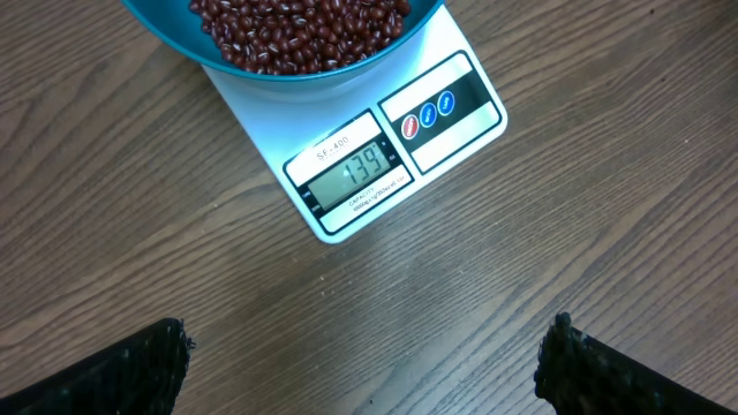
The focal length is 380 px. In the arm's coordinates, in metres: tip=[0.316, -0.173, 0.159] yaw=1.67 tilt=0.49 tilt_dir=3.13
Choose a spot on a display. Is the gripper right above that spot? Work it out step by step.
Display: at (359, 173)
Where the gripper would land: (353, 263)
Offset right in the picture ≈ 0.002 m
Offset up in the picture ≈ 0.061 m
Picture right, in the arm's axes = (cos(yaw), sin(yaw)) = (cos(1.67), sin(1.67)) = (-0.099, 0.995)
Picture up, in the arm's axes = (-sin(yaw), cos(yaw)) = (-0.995, -0.099)
Move = offset right × picture right + offset up × picture up = 0.002 × (-0.099, 0.995) + 0.061 × (-0.995, -0.099) = (-0.061, -0.004) m
Goal = tip + move = (0.316, -0.173) + (-0.061, -0.004) = (0.255, -0.177) m
Length of the move = √((-0.061)² + (-0.004)²) = 0.061 m
Lined up (within 0.02 m)? 0.061 ≥ 0.02, so no
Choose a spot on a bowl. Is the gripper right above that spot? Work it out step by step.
Bowl: at (347, 69)
Where the gripper would land: (353, 263)
Offset right in the picture ≈ -0.006 m
Offset up in the picture ≈ 0.096 m
Picture right, in the arm's axes = (cos(yaw), sin(yaw)) = (cos(1.67), sin(1.67)) = (-0.099, 0.995)
Picture up, in the arm's axes = (-sin(yaw), cos(yaw)) = (-0.995, -0.099)
Move = offset right × picture right + offset up × picture up = -0.006 × (-0.099, 0.995) + 0.096 × (-0.995, -0.099) = (-0.095, -0.015) m
Goal = tip + move = (0.316, -0.173) + (-0.095, -0.015) = (0.221, -0.188) m
Length of the move = √((-0.095)² + (-0.015)²) = 0.096 m
Lined up (within 0.02 m)? 0.096 ≥ 0.02, so no
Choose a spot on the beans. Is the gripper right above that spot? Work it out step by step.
Beans: at (301, 29)
Where the gripper would land: (353, 263)
Offset right in the picture ≈ -0.031 m
Offset up in the picture ≈ 0.132 m
Picture right, in the arm's axes = (cos(yaw), sin(yaw)) = (cos(1.67), sin(1.67)) = (-0.099, 0.995)
Picture up, in the arm's axes = (-sin(yaw), cos(yaw)) = (-0.995, -0.099)
Move = offset right × picture right + offset up × picture up = -0.031 × (-0.099, 0.995) + 0.132 × (-0.995, -0.099) = (-0.128, -0.044) m
Goal = tip + move = (0.316, -0.173) + (-0.128, -0.044) = (0.188, -0.217) m
Length of the move = √((-0.128)² + (-0.044)²) = 0.135 m
Lined up (within 0.02 m)? 0.135 ≥ 0.02, so no
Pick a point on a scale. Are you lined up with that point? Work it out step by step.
Scale: at (461, 74)
Where the gripper would land: (353, 263)
Offset right in the picture ≈ 0.069 m
Offset up in the picture ≈ 0.128 m
Picture right, in the arm's axes = (cos(yaw), sin(yaw)) = (cos(1.67), sin(1.67)) = (-0.099, 0.995)
Picture up, in the arm's axes = (-sin(yaw), cos(yaw)) = (-0.995, -0.099)
Move = offset right × picture right + offset up × picture up = 0.069 × (-0.099, 0.995) + 0.128 × (-0.995, -0.099) = (-0.134, 0.056) m
Goal = tip + move = (0.316, -0.173) + (-0.134, 0.056) = (0.182, -0.117) m
Length of the move = √((-0.134)² + 0.056²) = 0.145 m
Lined up (within 0.02 m)? 0.145 ≥ 0.02, so no
